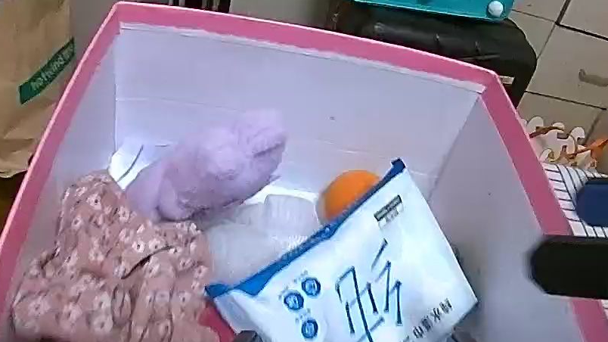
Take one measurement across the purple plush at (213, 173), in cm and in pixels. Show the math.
Physical size ≈ 3.3 cm
Edges: (191, 135), (231, 205)
Size in pixels = √((231 - 191)² + (205 - 135)²) = 81 px
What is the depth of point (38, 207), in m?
0.17
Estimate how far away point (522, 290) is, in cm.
23.5
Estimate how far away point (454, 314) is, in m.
0.26
